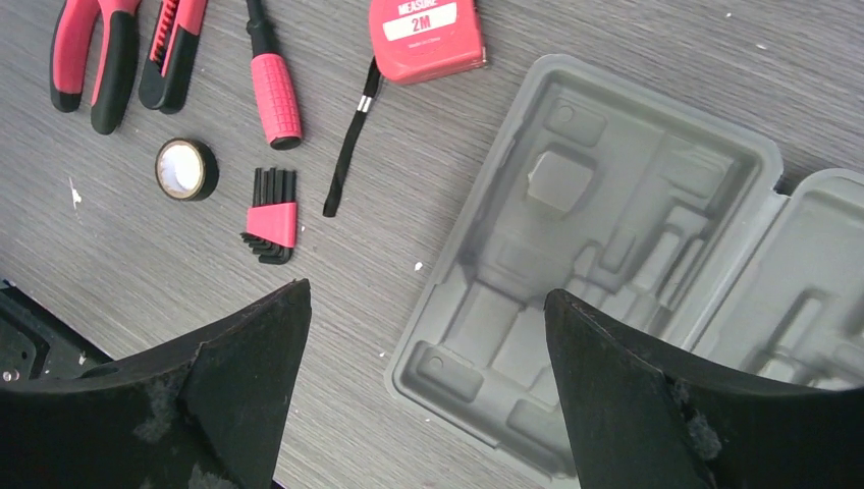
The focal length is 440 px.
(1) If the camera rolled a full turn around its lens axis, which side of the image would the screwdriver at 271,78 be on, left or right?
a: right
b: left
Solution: b
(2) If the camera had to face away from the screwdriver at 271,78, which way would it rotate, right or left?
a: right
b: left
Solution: a
